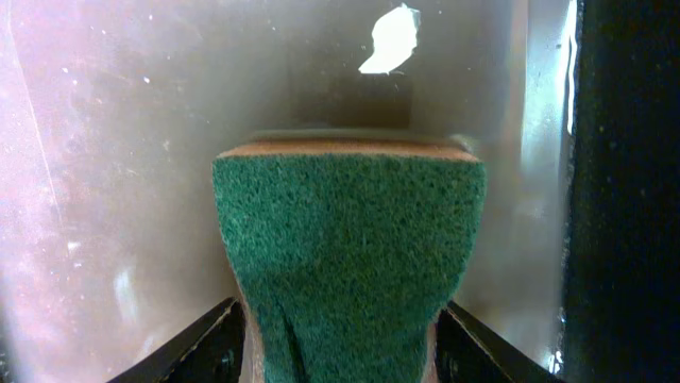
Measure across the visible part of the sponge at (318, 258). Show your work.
True size ≈ 5.0 cm
Endpoints: (228, 258), (468, 258)
Size in pixels = 468 − 228 = 240 px
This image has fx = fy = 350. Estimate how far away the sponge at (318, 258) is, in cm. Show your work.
Distance = focal length × true size / size in pixels = 350 × 5.0 / 240 = 7.3 cm
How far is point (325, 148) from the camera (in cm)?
7.5
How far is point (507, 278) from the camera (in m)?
0.10
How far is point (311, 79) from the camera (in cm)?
8.9
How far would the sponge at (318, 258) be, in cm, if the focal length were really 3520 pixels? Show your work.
Distance = focal length × true size / size in pixels = 3520 × 5.0 / 240 = 73.3 cm
